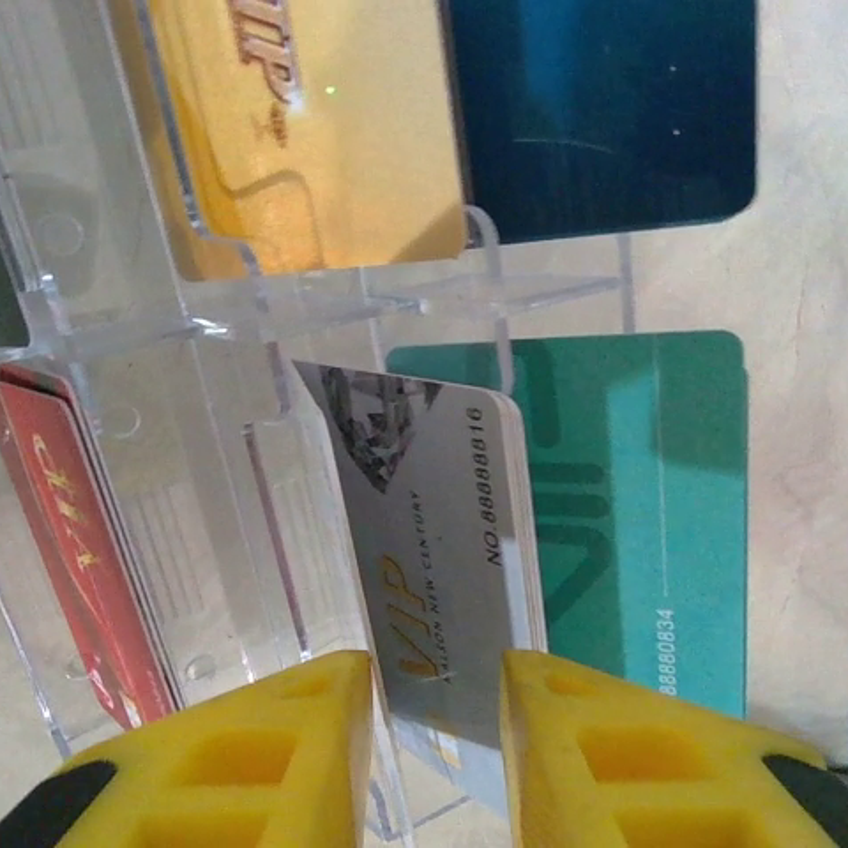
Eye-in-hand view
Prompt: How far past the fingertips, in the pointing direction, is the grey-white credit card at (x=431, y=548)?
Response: The grey-white credit card at (x=431, y=548) is 18 mm ahead.

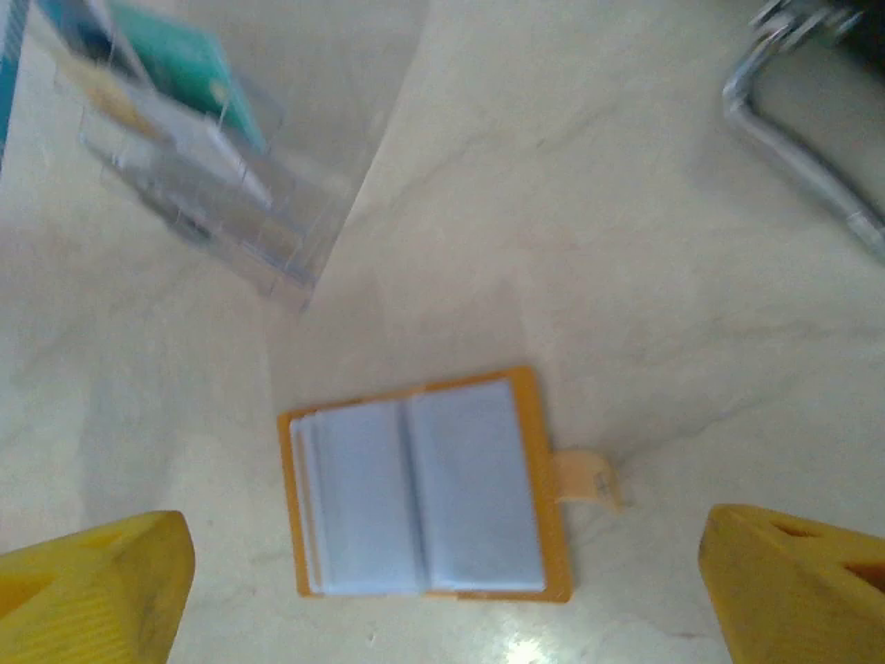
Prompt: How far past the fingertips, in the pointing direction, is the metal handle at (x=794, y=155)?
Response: The metal handle at (x=794, y=155) is 144 mm ahead.

